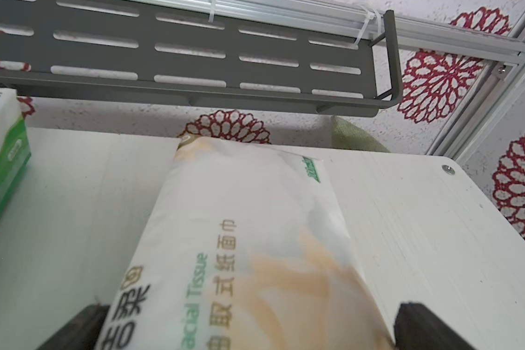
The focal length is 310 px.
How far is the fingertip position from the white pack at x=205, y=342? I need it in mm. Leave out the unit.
34

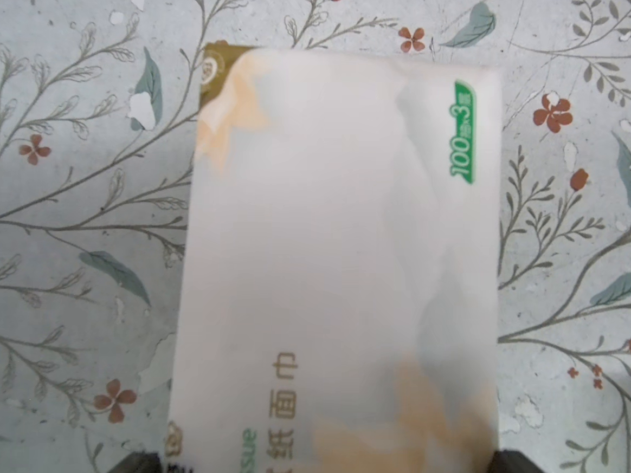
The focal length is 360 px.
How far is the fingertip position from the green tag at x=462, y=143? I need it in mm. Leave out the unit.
88

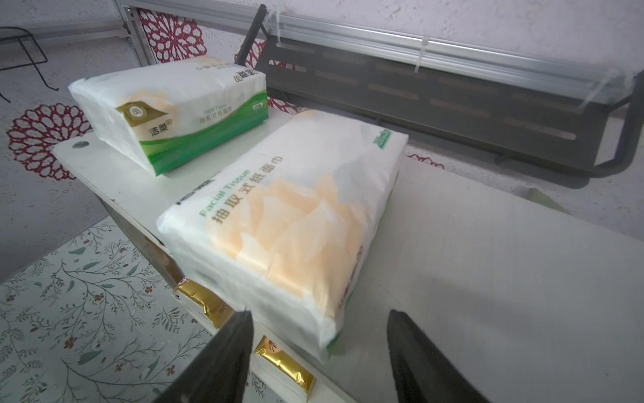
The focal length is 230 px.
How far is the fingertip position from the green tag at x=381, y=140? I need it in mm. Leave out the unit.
112

